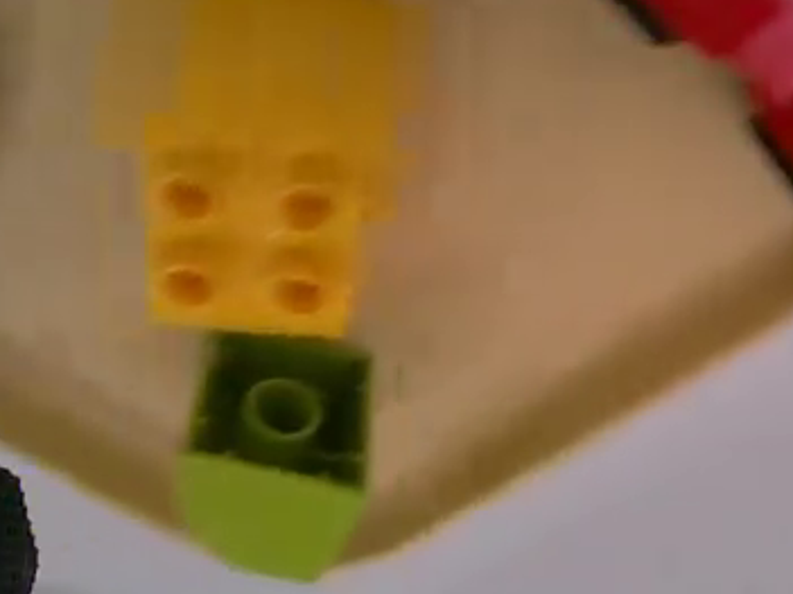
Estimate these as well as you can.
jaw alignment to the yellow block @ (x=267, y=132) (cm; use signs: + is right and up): -2.6, 2.6
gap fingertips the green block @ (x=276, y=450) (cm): 6.5
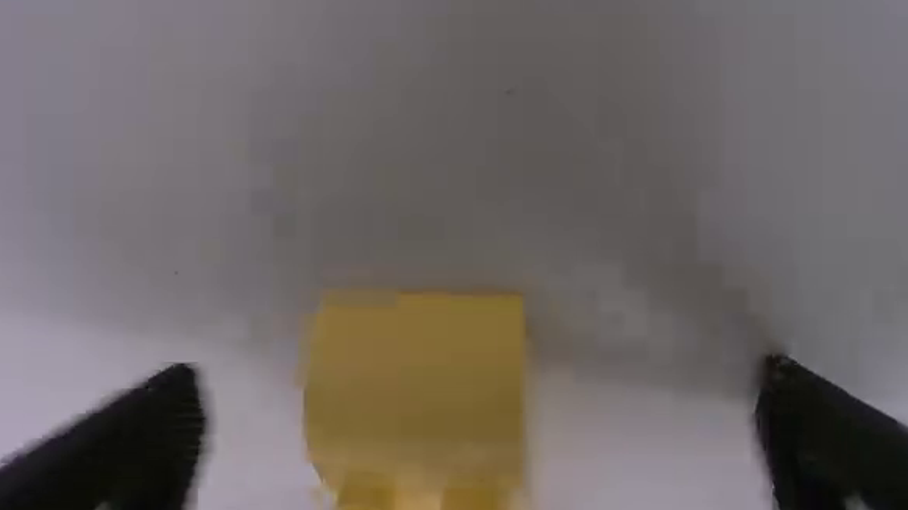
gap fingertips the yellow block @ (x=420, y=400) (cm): 1.1
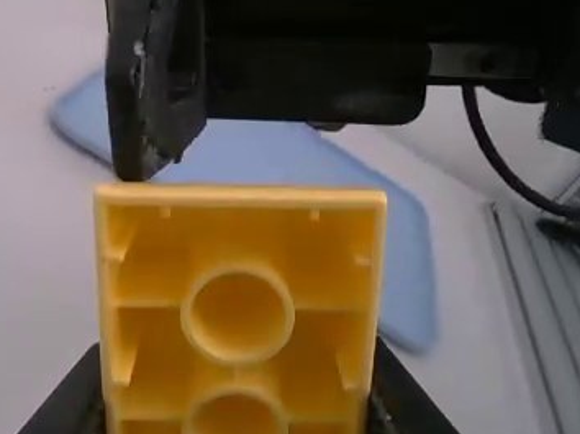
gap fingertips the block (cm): 2.3
